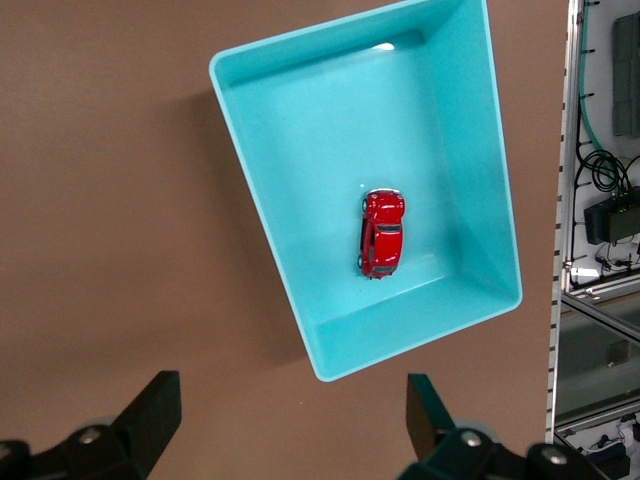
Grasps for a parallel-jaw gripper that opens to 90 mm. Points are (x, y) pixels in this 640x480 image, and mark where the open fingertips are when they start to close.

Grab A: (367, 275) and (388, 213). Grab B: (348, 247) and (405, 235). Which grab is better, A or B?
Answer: B

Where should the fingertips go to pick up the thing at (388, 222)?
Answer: [[351, 233], [405, 227]]

